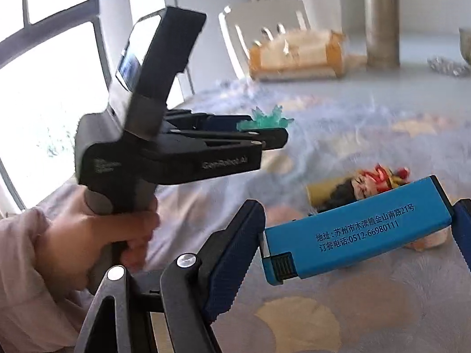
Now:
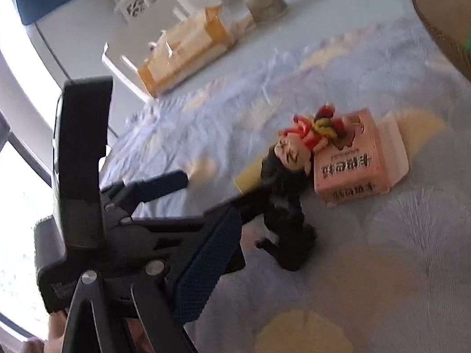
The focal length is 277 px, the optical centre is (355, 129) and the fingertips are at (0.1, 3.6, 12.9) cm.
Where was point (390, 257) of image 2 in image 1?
[401, 294]
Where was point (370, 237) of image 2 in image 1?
[393, 274]
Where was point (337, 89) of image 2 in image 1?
[416, 159]
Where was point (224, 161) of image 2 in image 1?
[301, 166]
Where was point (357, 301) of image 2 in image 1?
[361, 313]
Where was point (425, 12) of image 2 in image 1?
out of view
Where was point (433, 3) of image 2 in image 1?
out of view
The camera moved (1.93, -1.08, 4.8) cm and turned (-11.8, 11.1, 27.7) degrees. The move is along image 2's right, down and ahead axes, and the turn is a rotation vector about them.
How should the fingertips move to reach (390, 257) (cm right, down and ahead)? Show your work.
Same point in image 1: (401, 294)
Lens distortion: too large to triangulate
Depth by eye ≈ 13.2 cm
Right of the camera ≈ 1.8 cm
Down from the camera ≈ 6.6 cm
Offset = (right, down, depth) - fingertips = (1.8, 6.6, 13.2) - (0.1, 3.6, 12.9) = (1.7, 3.0, 0.3) cm
Is that point where the fingertips would close? no
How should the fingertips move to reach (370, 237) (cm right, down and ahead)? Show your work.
Same point in image 1: (393, 274)
Lens distortion: too large to triangulate
Depth by eye ≈ 14.3 cm
Right of the camera ≈ 0.8 cm
Down from the camera ≈ 5.9 cm
Offset = (right, down, depth) - fingertips = (0.8, 5.9, 14.3) - (0.1, 3.6, 12.9) = (0.7, 2.3, 1.4) cm
Is that point where the fingertips would close? no
